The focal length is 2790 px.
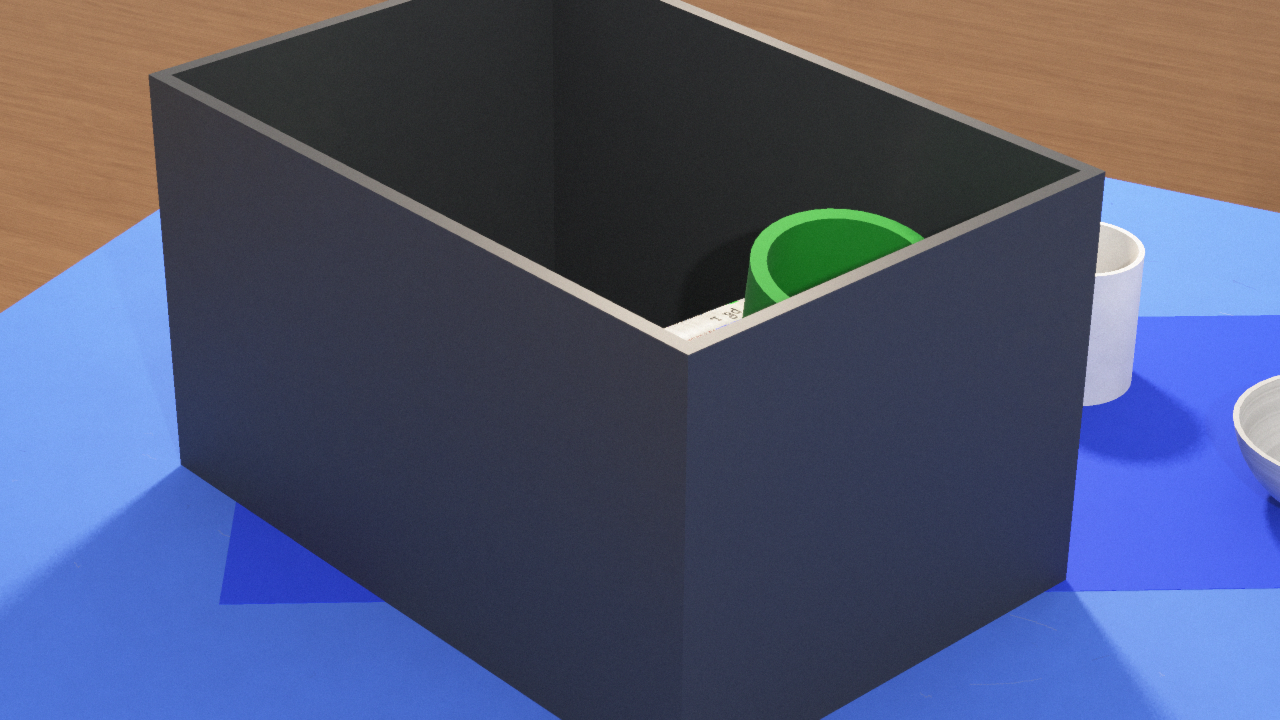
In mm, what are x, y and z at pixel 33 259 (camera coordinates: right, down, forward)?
(-737, -122, 3391)

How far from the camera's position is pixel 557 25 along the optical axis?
1.512 meters

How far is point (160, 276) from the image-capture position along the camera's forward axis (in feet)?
5.401

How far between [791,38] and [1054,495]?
9.021 feet

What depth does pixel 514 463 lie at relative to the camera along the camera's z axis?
4.015 feet

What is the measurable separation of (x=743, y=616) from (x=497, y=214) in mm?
411

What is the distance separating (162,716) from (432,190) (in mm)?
361

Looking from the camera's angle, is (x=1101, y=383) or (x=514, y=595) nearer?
(x=514, y=595)

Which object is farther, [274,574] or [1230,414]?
[1230,414]

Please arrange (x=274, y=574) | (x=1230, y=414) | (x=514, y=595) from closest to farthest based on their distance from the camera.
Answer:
(x=514, y=595) → (x=274, y=574) → (x=1230, y=414)

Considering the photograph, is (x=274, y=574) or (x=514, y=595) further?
(x=274, y=574)

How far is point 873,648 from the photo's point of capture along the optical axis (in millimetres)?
1273

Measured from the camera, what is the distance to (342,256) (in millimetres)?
1274

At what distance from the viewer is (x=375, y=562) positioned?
4.398ft

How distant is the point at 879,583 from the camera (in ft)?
4.125

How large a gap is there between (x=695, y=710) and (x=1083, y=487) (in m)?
0.332

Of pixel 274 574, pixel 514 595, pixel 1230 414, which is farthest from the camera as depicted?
pixel 1230 414

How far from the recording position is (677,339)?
3.667 ft

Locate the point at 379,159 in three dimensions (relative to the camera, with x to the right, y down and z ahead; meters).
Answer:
(-0.137, -0.105, 1.464)

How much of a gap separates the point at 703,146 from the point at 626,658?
1.135ft

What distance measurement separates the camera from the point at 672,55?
1.449 metres

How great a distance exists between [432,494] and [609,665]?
12.6 centimetres

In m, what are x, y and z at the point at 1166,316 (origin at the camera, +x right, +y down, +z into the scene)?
(0.304, -0.025, 1.611)
